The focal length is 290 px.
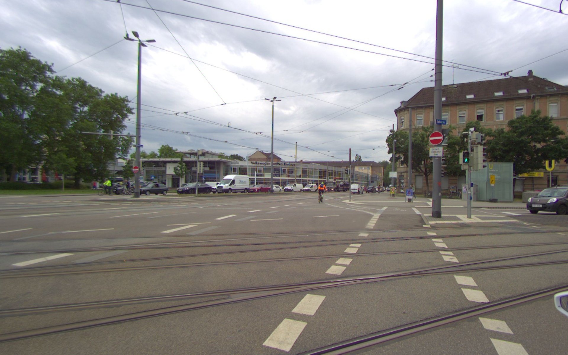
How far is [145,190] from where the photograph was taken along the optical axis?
32.9 metres

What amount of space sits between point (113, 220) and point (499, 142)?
155 ft

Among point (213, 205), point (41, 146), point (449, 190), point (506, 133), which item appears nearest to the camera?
point (213, 205)

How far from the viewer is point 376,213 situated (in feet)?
44.1

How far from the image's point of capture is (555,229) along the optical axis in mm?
10255

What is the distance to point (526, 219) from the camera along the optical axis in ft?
42.6

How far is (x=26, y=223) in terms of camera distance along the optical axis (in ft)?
29.1

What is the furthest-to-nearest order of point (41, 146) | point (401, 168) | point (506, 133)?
point (401, 168), point (41, 146), point (506, 133)

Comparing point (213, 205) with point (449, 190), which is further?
point (449, 190)

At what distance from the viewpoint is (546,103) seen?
148 feet

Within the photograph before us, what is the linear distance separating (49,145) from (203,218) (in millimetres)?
47400

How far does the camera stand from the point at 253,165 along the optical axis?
78.9m

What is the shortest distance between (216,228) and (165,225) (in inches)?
69.0

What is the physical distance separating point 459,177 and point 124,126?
6398cm

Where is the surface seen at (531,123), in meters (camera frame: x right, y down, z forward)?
(32.21, -7.12, 38.19)

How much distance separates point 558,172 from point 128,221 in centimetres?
5789

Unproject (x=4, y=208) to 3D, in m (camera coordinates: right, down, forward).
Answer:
(-13.45, 1.32, 13.93)

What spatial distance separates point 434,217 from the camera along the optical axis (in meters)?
12.6

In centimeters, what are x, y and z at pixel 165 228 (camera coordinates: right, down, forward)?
(-357, 139, 859)

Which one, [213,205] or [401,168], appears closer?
[213,205]

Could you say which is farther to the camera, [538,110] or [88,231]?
[538,110]

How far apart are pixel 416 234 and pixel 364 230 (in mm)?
1479

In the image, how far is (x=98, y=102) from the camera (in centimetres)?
5083
